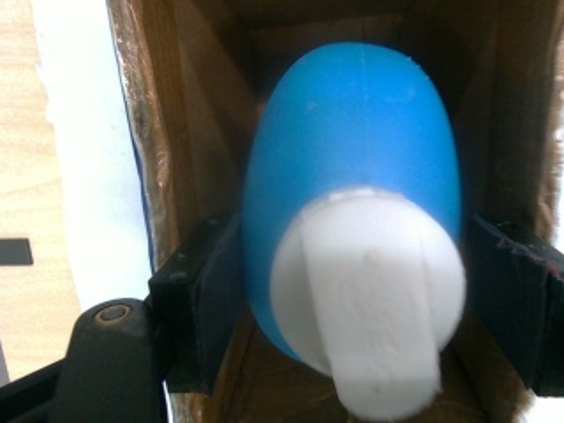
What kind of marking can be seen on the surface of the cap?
The cap bears faint raised markings that resemble lettering.
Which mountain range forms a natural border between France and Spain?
The Pyrenees form a natural border between France and Spain.
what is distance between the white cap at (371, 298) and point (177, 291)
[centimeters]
Measured point to point, the white cap at (371, 298) and point (177, 291) are 3.5 centimetres apart.
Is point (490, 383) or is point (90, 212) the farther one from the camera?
Comparing point (490, 383) with point (90, 212), the object at greater depth is point (90, 212).
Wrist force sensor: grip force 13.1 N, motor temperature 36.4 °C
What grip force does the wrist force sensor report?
The sensor reports a grip force of 13.1 N.
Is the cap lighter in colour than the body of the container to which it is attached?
Yes, it is lighter.
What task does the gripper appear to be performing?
The gripper appears to be picking up a blue bottle from a box or placing it inside one.
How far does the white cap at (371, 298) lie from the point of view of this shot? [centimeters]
The white cap at (371, 298) sits 4.8 centimetres from the camera.
